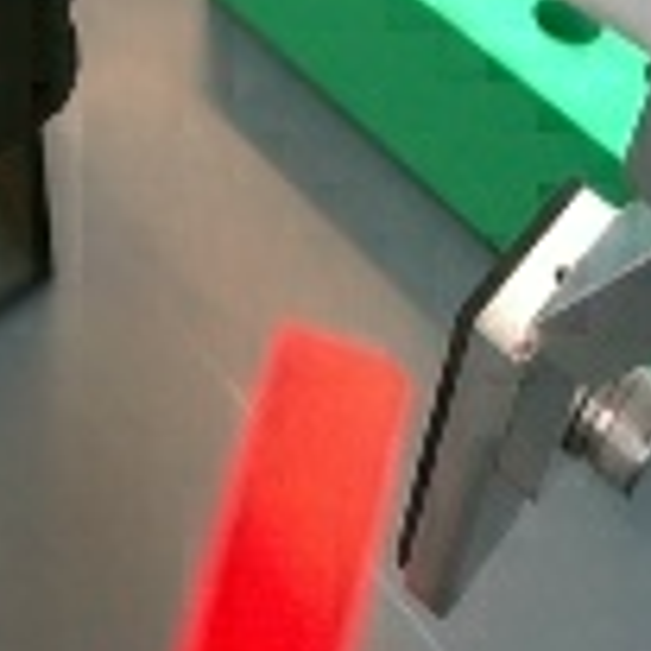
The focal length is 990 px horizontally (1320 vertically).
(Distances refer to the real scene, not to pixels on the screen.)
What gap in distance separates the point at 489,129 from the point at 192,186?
0.325 ft

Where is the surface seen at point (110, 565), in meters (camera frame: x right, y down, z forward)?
(-0.060, 0.050, 0.268)

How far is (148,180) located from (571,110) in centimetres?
13.8

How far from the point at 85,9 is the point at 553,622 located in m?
0.248

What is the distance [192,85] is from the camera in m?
0.376

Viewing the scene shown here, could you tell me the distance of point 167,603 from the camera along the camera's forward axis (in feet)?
0.867

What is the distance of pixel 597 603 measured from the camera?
0.932 ft

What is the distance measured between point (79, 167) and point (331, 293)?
3.79 inches

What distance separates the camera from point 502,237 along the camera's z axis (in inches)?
13.53

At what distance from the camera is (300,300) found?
0.327 metres

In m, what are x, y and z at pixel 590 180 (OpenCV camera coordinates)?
(0.077, -0.031, 0.312)

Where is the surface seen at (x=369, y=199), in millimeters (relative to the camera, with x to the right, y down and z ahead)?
(14, -32, 356)

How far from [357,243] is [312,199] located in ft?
0.069

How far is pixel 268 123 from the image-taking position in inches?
14.57

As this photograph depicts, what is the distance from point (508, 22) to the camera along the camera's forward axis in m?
0.329

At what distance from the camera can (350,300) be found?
1.083ft

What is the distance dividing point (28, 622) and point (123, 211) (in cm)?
12.3

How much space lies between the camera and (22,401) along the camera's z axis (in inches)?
11.51
